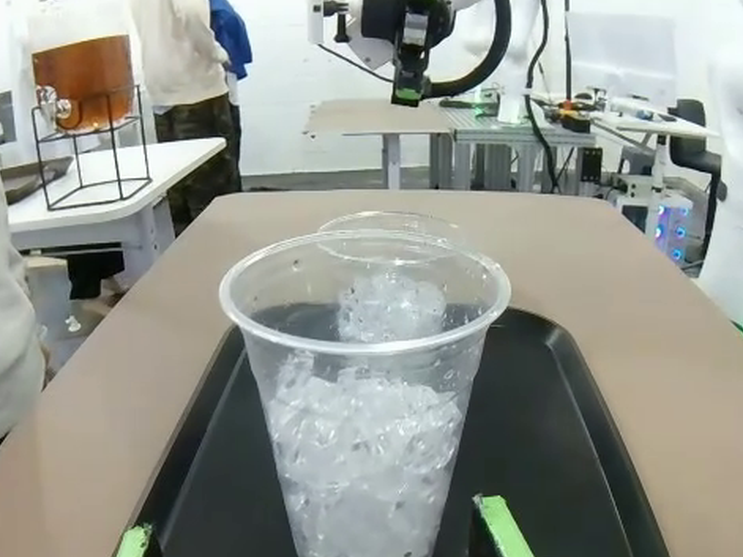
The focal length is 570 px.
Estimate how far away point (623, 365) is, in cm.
38.9
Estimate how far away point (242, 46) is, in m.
2.23
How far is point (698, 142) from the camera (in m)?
2.42
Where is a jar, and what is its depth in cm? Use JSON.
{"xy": [81, 51], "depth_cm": 72.2}
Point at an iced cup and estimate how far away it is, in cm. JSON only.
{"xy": [362, 322], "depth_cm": 22.6}
